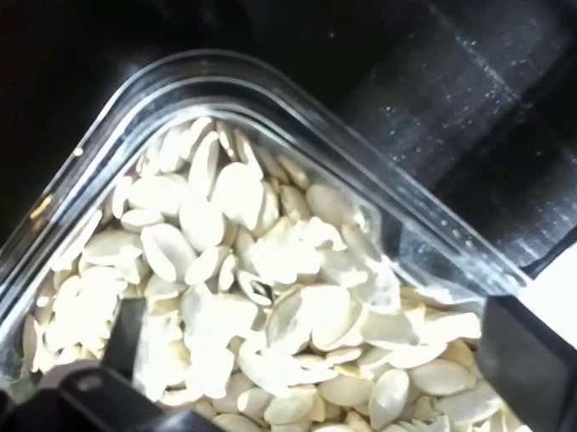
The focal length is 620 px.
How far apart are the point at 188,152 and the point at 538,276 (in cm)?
14.9

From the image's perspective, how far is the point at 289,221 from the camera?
0.21 metres

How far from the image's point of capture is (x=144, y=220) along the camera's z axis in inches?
8.06

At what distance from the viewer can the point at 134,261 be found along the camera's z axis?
206mm

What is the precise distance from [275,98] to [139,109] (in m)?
0.05

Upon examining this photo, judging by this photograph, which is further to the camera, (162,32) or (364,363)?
(364,363)

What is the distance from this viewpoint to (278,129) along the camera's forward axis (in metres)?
0.21

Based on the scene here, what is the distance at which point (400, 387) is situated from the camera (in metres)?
0.22

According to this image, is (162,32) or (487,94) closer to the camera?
(162,32)

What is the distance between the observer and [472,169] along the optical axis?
24.2 centimetres

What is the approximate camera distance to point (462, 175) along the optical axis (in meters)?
0.24

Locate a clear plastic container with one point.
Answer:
(42, 203)

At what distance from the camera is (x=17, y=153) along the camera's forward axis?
0.675ft

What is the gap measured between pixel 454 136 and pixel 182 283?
0.11 m

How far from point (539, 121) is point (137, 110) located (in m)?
0.14

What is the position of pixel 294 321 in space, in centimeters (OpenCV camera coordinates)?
(0.2, 3.6, 21.4)

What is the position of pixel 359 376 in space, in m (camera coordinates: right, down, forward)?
(0.025, 0.057, 0.223)
